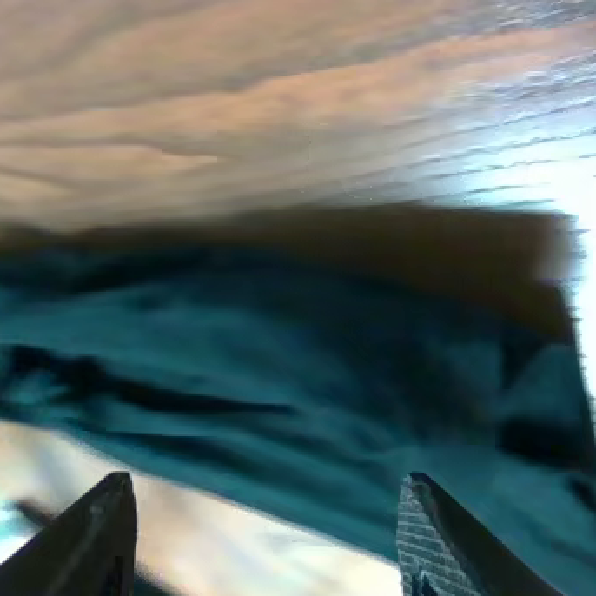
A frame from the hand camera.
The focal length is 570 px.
### how far r the fingers from the black garment seen at column 278, row 381
About 6.8 cm.

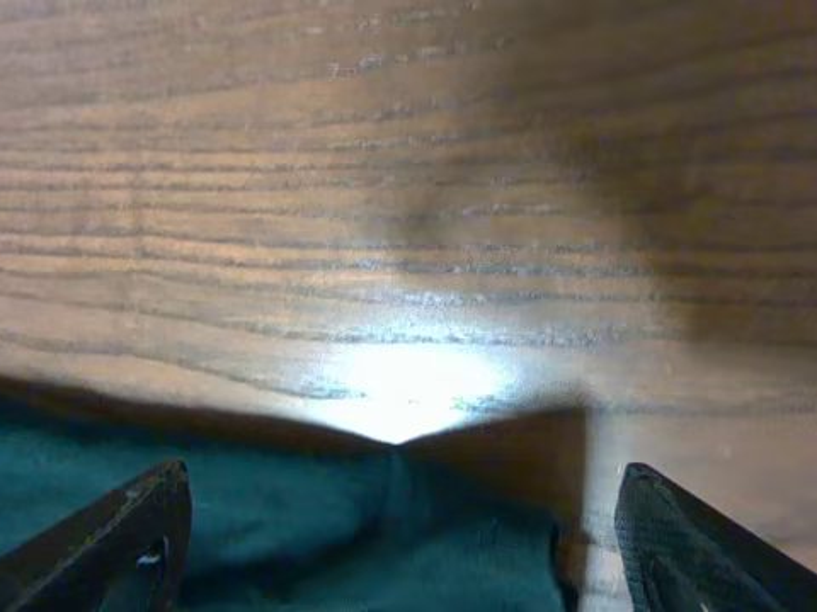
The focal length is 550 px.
### how far r the fingers from the dark fabric seen at column 361, row 532
About 6.6 cm.

